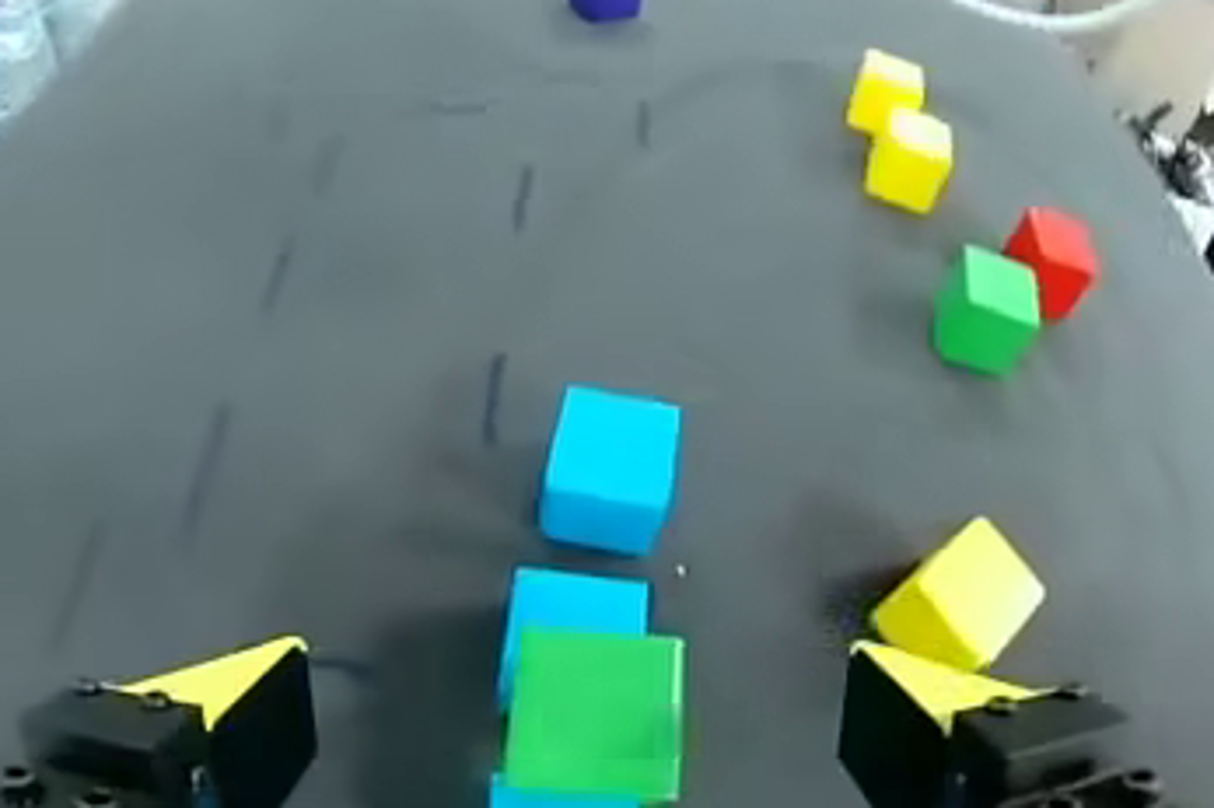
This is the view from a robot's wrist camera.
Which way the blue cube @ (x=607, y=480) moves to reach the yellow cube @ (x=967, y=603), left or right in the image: right.
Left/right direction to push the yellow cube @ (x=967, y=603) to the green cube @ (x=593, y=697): left.
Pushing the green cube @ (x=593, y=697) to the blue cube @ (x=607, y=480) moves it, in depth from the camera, farther
